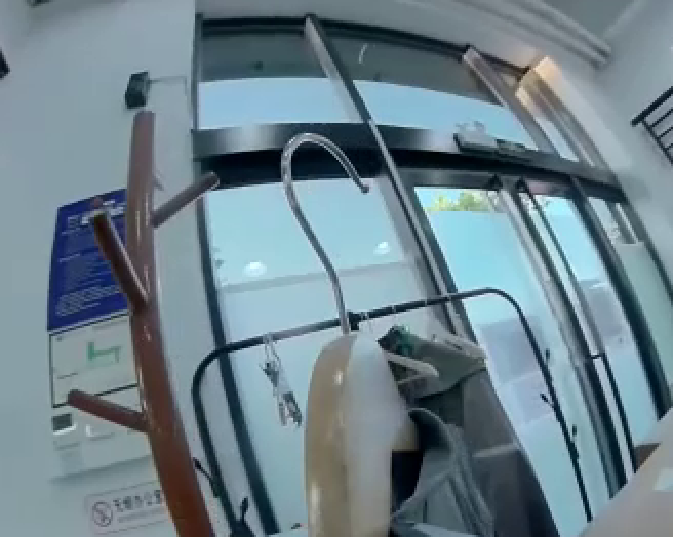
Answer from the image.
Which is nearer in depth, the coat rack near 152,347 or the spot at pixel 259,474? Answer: the coat rack near 152,347
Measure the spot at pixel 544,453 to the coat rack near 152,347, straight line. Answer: 5.1 feet
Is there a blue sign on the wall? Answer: Yes, on the left.
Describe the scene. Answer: A wooden hanger with a metal hook is close to the camera, in front of a black rail holding grey clothing. A brown coat stand with pegs is on the left, near a blue sign on a white wall. Tall glass doors and windows with dark frames fill the background.
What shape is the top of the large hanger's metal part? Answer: A curved hook
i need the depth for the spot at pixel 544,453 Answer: 3.5 feet
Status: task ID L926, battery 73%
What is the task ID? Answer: L926
